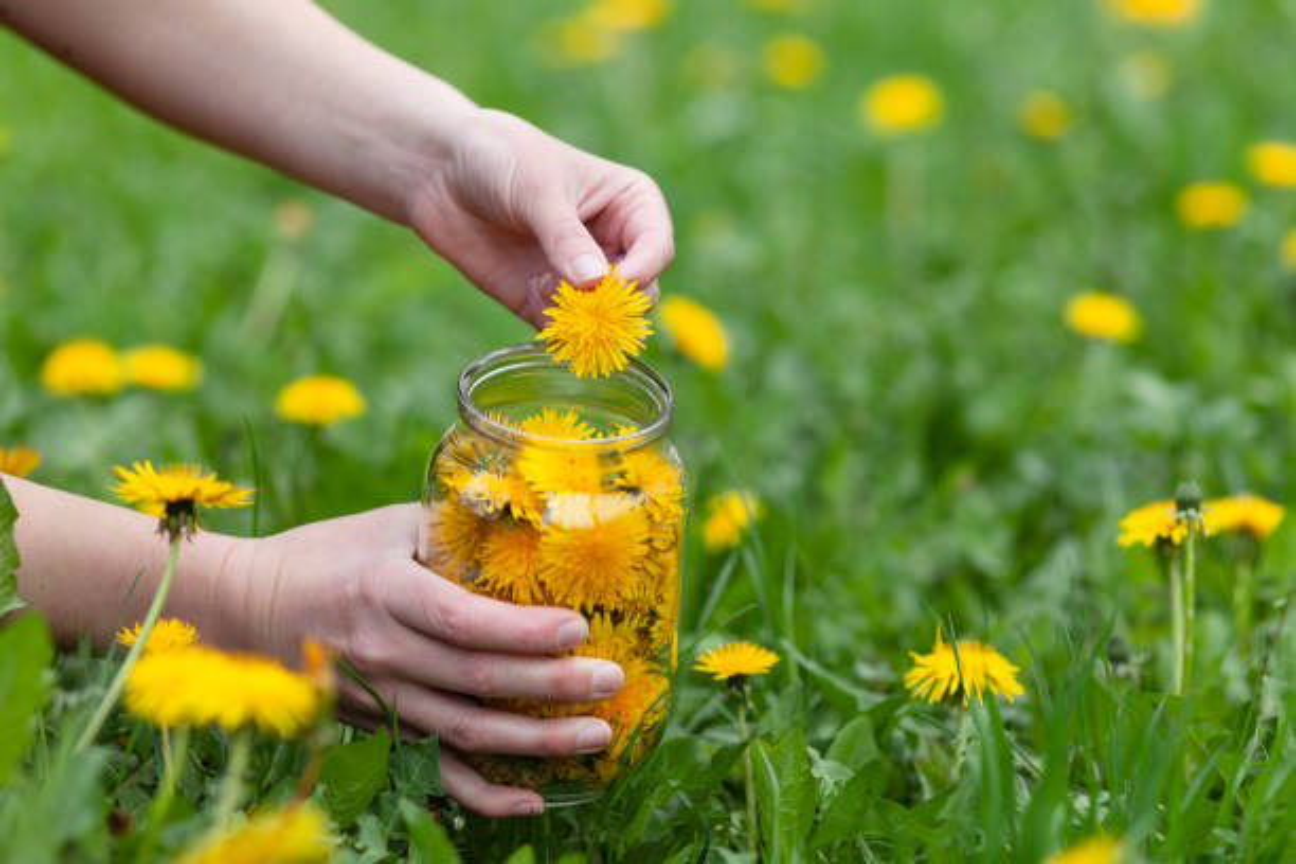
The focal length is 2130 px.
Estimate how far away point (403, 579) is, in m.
0.649
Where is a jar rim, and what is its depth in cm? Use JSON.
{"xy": [545, 358], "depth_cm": 70.6}
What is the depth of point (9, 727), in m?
0.597
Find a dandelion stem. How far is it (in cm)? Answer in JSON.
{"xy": [134, 651], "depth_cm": 59.4}
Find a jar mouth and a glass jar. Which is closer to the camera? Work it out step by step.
Jar mouth: pixel (562, 392), depth ~ 72.6 cm
Glass jar: pixel (568, 534), depth ~ 63.4 cm
Depths: 63.4 < 72.6
Closer to the camera: glass jar
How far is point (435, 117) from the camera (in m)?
0.768
